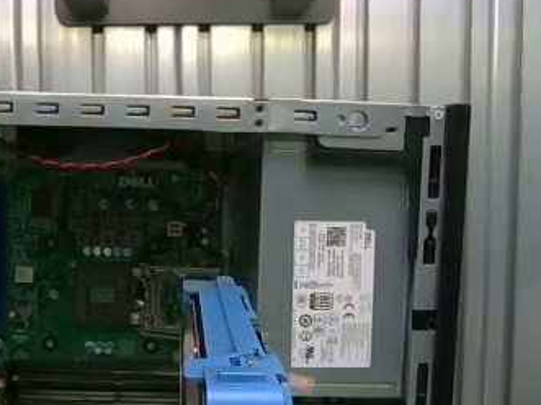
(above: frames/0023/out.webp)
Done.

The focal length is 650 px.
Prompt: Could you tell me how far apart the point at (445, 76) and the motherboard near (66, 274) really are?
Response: 32.2 cm

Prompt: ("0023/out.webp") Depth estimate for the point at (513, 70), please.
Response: 52.0 cm

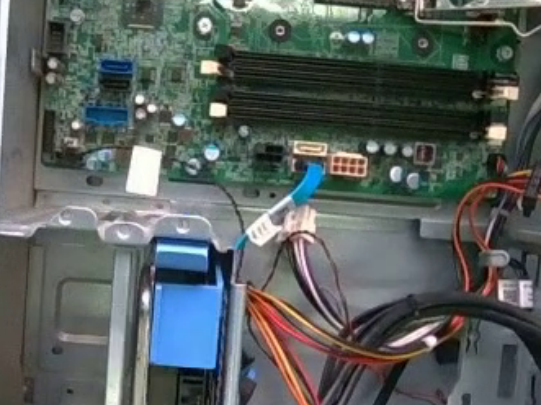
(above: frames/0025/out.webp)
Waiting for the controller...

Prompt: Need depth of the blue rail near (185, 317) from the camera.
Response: 20.2 cm

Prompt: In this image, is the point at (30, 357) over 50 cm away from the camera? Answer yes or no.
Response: no

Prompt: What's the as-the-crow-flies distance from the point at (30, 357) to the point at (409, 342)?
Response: 20.3 cm

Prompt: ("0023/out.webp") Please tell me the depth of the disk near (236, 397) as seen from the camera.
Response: 14.0 cm

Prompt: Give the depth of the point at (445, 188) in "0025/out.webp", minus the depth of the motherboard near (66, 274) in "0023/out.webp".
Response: -9.9 cm

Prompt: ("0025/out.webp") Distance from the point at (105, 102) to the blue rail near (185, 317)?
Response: 16.8 cm

